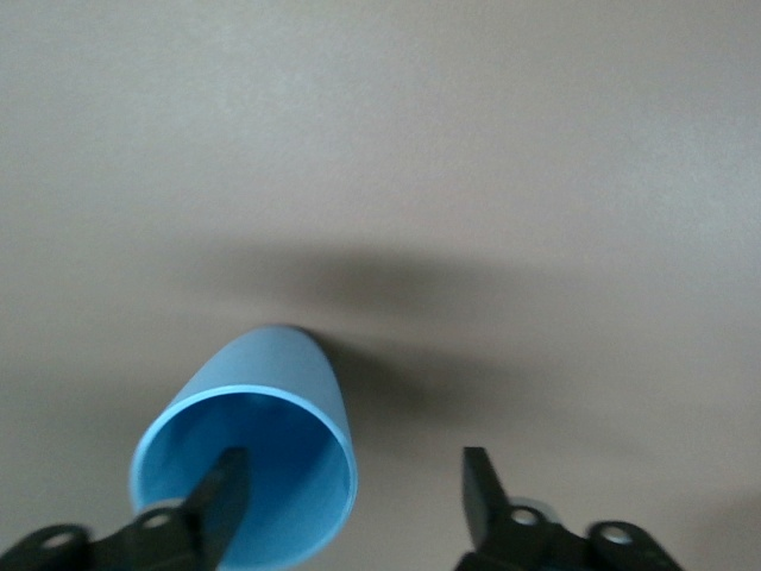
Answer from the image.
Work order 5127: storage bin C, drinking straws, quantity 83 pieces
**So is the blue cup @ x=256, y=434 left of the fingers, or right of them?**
Left

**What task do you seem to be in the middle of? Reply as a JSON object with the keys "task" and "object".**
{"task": "possibly reaching to grasp or having just released", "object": "blue cup"}

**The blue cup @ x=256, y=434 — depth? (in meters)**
0.238 metres

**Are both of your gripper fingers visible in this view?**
Yes, both are.

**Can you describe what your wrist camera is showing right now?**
A blue cup sits on a plain, pale greyish surface, with its open end facing the camera and soft shadows falling beside it. Two black gripper fingers reach in from the bottom edge, and the left one overlaps the cup's opening.

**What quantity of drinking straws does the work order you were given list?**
83 pieces

